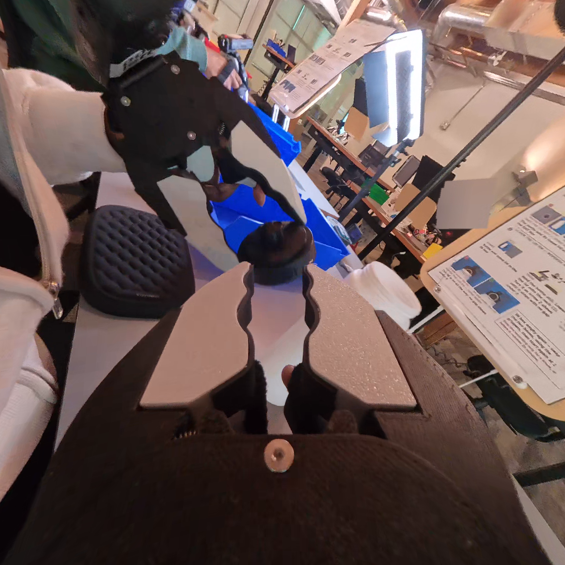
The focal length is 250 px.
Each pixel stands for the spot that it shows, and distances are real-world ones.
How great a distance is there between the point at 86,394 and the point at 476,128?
19.711 ft

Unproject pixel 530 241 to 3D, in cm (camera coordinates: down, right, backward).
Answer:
(-7.6, 45.8, -47.5)

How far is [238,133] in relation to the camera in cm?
19.0

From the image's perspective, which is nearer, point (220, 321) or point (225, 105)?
point (220, 321)

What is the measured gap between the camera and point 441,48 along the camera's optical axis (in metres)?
4.106

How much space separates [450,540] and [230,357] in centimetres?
5.8

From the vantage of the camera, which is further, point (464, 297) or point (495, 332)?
point (464, 297)

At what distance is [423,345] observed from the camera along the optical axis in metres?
2.606

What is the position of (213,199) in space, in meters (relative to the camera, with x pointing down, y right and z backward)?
(-0.080, -0.067, -0.242)

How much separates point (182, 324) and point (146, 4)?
12.3cm

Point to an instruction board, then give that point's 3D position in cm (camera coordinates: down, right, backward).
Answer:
[514, 290], at (1.5, 42.0, -46.5)

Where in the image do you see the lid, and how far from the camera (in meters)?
(280, 258), 0.189 meters

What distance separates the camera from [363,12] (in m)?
4.299

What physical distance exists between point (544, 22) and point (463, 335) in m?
3.528

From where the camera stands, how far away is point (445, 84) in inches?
187.60

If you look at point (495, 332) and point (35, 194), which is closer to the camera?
point (35, 194)

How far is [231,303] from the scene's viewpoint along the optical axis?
0.097 metres

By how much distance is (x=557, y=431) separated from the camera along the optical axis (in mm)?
1571

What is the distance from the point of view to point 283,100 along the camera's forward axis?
3.423 feet
